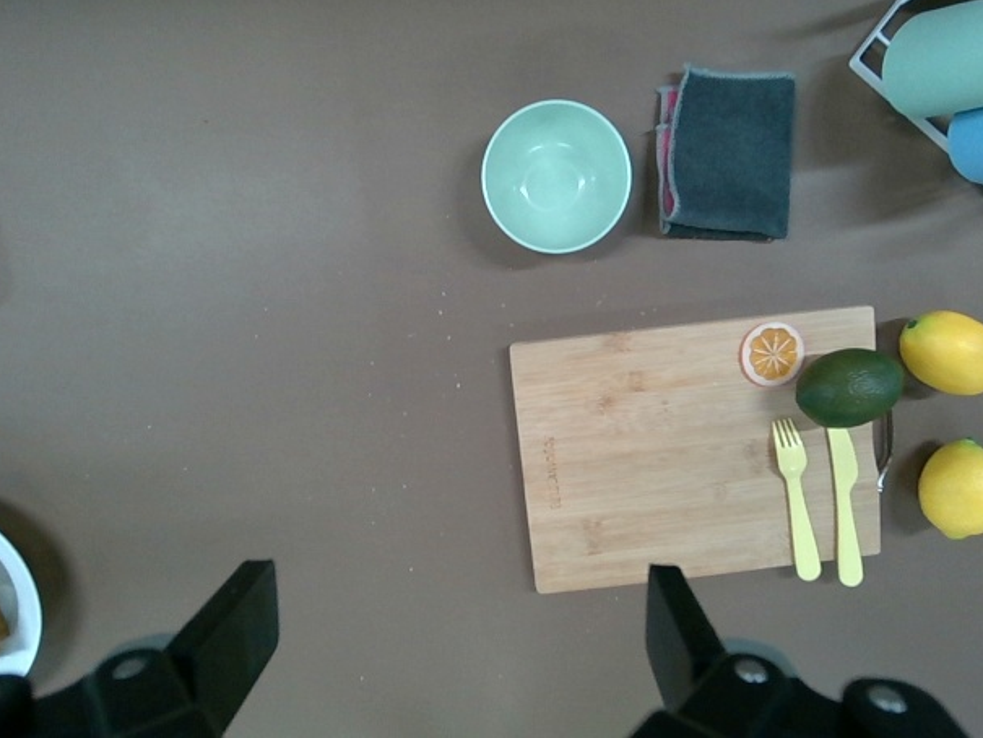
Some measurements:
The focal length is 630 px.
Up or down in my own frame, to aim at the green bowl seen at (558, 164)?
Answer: Up.
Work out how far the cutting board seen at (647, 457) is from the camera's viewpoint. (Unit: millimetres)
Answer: 571 mm.
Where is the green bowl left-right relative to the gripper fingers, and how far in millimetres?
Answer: Right by 56 mm.
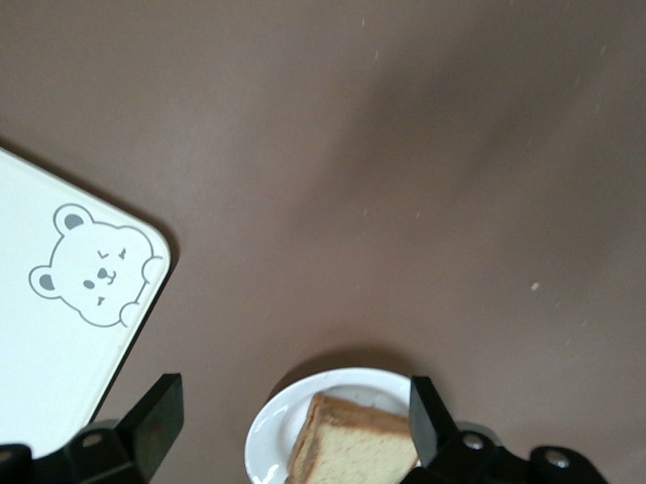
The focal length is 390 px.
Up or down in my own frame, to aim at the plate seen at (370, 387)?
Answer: Down.
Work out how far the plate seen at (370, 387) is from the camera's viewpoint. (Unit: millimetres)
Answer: 411 mm.
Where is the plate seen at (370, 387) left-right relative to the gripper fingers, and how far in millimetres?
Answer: Right by 61 mm.
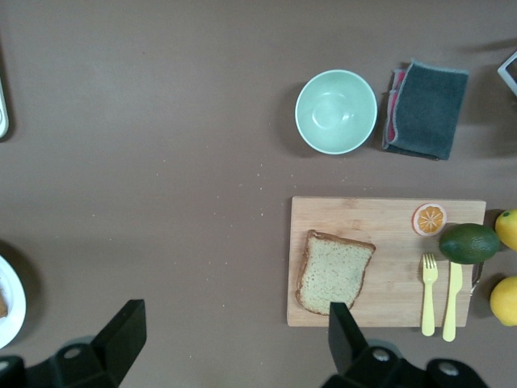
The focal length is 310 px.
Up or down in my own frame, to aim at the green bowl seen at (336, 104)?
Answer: Up.
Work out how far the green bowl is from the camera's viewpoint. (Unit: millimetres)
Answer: 487 mm.
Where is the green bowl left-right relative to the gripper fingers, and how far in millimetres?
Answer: Right by 133 mm.
